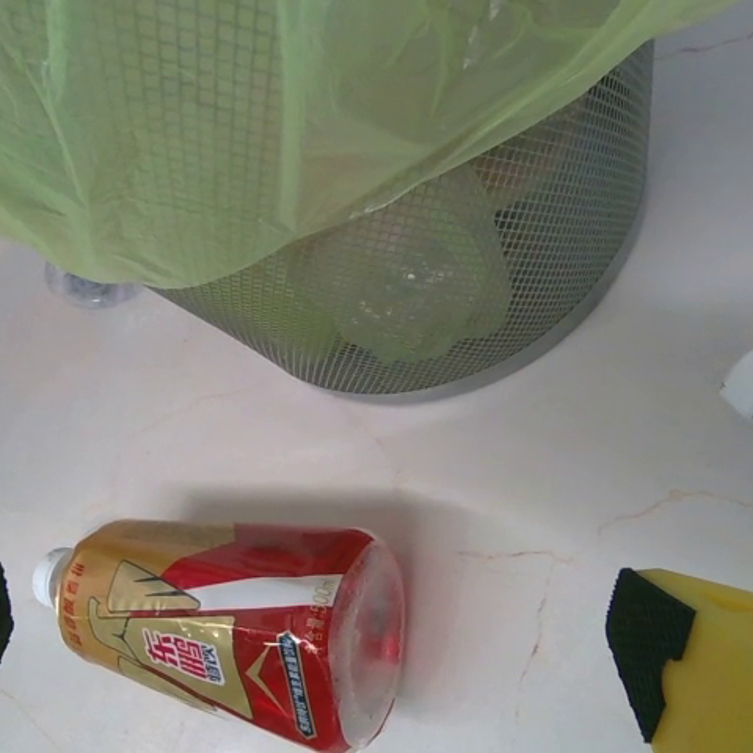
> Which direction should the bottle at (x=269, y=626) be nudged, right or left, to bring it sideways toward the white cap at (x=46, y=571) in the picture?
left
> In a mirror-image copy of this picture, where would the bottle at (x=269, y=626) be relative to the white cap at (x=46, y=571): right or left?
left
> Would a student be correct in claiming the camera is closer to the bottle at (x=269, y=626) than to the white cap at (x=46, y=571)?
yes
